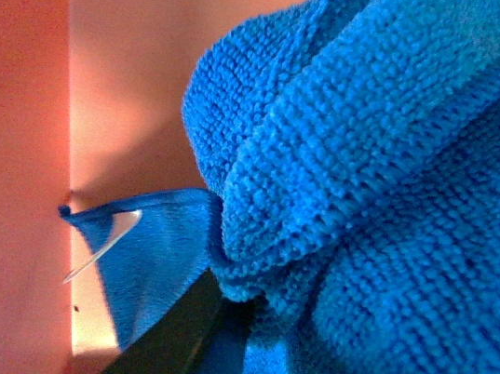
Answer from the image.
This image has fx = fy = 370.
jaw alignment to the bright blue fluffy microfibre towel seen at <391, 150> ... right 0.8 centimetres; up 4.1 centimetres
